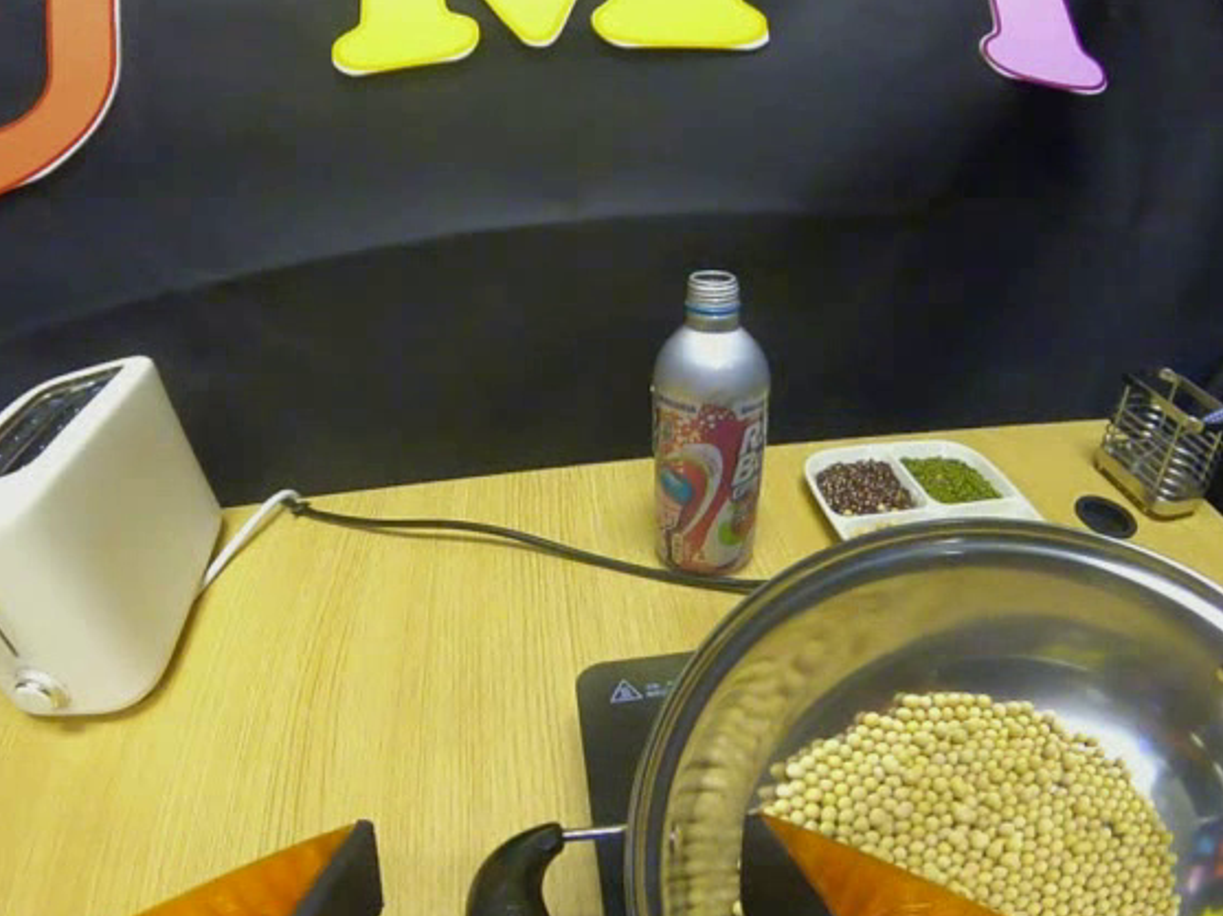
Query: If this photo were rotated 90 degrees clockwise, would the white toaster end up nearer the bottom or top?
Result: top
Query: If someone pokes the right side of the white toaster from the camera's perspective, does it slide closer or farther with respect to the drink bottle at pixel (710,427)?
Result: farther
